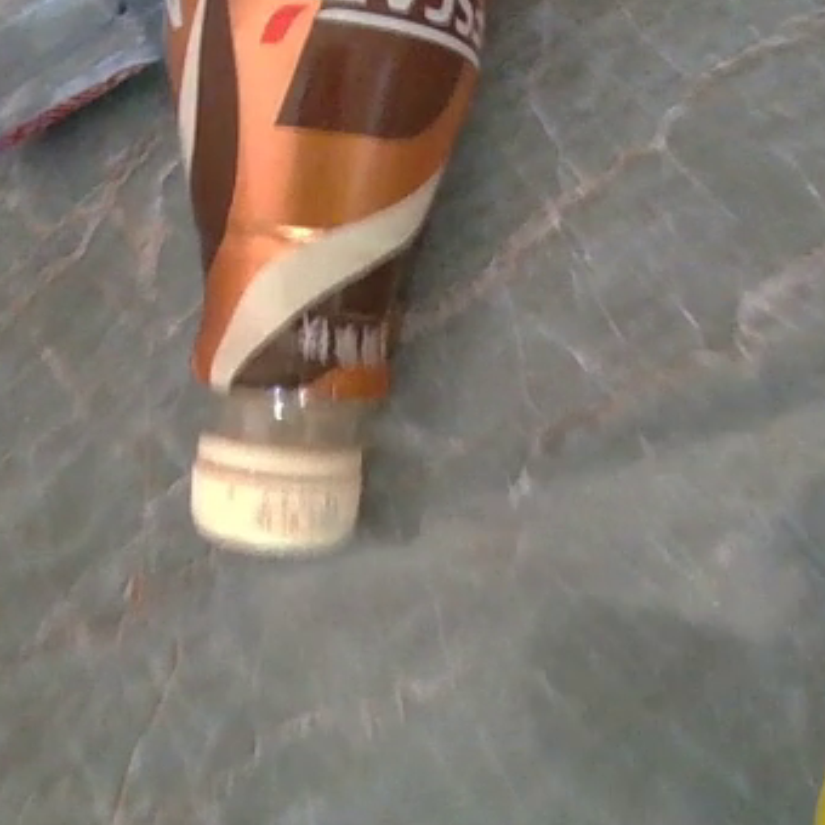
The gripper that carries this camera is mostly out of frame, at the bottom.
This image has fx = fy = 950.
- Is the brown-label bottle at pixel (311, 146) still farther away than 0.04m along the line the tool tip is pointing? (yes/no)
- Yes
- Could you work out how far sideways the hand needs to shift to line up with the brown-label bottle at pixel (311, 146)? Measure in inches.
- Left 0.5in
